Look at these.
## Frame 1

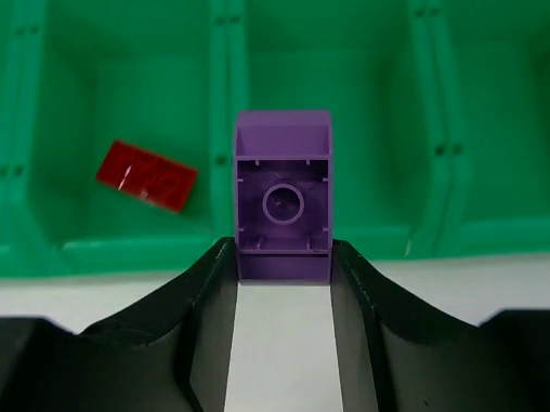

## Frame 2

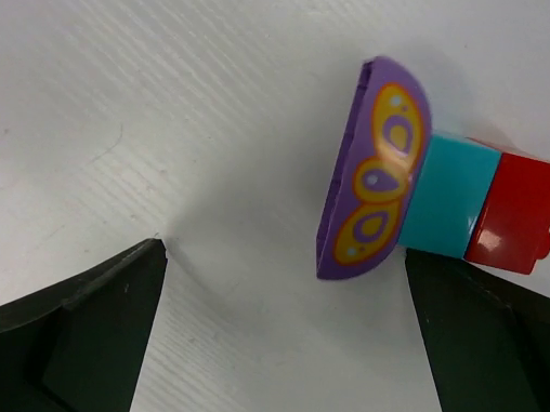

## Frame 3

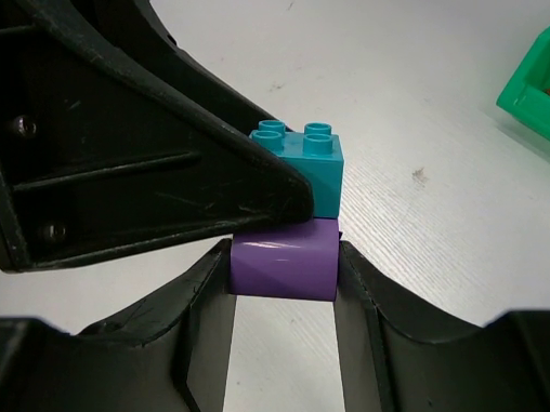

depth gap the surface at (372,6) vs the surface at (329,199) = 0.376 metres
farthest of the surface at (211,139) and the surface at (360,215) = the surface at (360,215)
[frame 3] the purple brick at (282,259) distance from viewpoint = 0.124 metres
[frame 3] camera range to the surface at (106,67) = 0.103 metres
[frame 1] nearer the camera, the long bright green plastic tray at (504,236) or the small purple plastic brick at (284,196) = the small purple plastic brick
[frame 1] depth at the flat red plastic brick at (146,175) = 0.286 metres
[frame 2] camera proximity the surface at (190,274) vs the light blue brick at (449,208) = the light blue brick at (449,208)
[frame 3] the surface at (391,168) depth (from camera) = 0.410 metres
